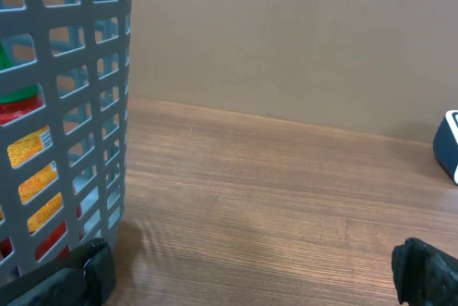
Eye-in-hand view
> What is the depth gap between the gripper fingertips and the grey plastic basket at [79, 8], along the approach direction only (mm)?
104
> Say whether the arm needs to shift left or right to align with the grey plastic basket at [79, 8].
left
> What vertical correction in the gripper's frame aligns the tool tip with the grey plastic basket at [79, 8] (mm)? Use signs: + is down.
-69
